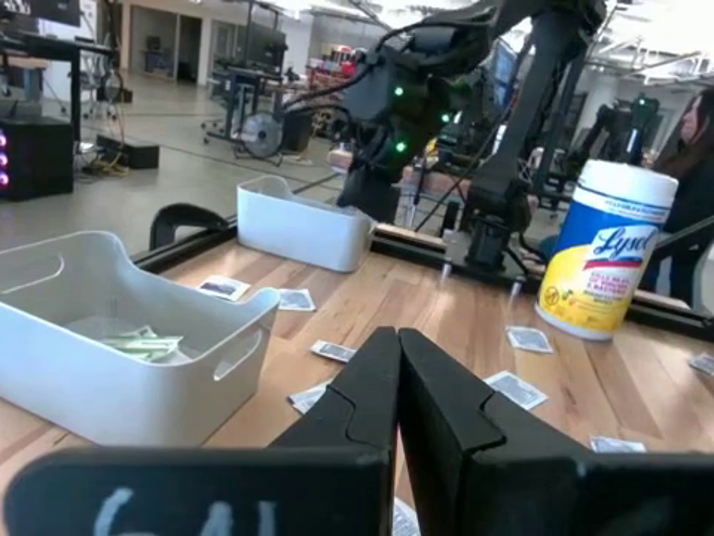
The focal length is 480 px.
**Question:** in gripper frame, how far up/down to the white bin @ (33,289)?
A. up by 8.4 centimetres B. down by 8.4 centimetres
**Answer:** B

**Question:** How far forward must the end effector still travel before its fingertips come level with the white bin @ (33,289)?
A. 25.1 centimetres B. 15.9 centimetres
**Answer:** A

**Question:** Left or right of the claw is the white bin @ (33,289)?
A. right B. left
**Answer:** B

